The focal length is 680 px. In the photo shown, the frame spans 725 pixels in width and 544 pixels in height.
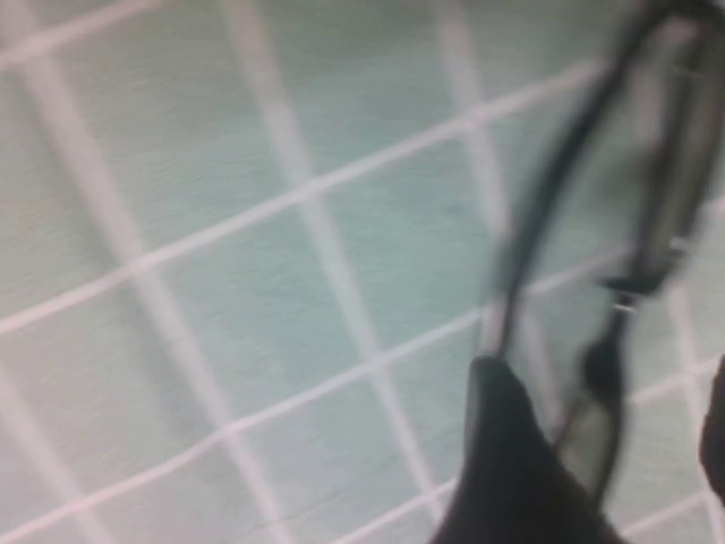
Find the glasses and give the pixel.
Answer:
[532, 238]

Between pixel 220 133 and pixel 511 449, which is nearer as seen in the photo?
pixel 511 449

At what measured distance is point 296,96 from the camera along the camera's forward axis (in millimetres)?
145

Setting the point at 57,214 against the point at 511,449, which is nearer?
the point at 511,449

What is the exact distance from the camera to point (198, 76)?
0.459 feet

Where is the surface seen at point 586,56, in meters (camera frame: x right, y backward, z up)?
(0.053, -0.156, 0.051)

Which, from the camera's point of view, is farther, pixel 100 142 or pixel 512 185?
pixel 512 185

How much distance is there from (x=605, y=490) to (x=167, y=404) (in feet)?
0.42

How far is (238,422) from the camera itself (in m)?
0.17

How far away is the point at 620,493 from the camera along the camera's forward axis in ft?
0.68

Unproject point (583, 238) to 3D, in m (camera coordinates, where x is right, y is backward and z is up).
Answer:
(0.058, -0.172, 0.010)

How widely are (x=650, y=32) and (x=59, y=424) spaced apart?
0.534 ft

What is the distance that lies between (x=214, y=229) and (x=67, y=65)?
0.04 metres

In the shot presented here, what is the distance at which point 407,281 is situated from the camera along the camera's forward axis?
6.50 inches

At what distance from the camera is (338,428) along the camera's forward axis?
6.90 inches

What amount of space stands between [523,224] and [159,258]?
8.6 centimetres

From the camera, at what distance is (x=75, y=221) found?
144 millimetres

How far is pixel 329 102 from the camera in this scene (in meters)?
0.15
